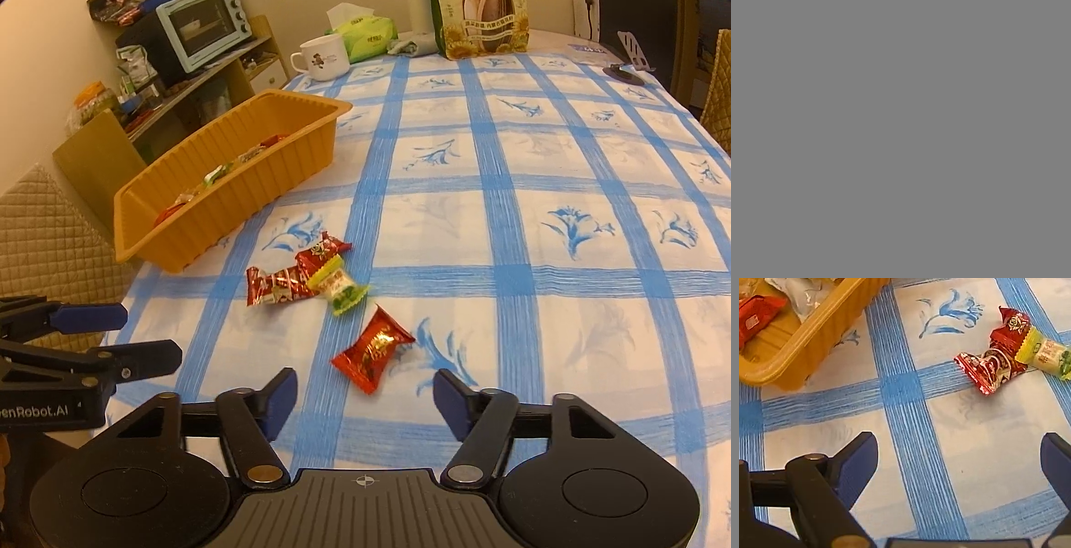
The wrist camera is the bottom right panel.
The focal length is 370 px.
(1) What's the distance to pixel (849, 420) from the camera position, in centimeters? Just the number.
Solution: 25.6
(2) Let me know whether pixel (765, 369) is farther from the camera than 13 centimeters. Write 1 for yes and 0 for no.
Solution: 1
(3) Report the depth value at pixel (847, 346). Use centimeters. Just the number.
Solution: 28.7
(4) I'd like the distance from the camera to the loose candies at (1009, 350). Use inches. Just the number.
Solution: 10.2
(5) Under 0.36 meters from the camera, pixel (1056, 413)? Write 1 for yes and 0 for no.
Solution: 1
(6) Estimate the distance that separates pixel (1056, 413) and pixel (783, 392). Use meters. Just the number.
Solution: 0.200
